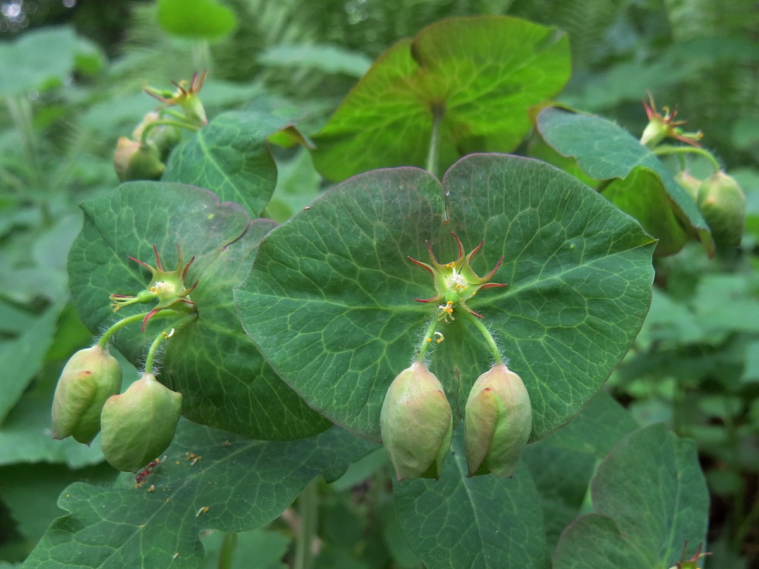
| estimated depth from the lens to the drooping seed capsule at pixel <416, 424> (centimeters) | 5.3 |
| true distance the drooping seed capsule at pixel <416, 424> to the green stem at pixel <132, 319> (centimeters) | 2.1 |
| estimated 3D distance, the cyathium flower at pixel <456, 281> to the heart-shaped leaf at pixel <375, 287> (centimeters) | 0.6 |
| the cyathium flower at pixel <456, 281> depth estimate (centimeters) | 5.8 |
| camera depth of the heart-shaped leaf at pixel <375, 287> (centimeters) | 6.0 |
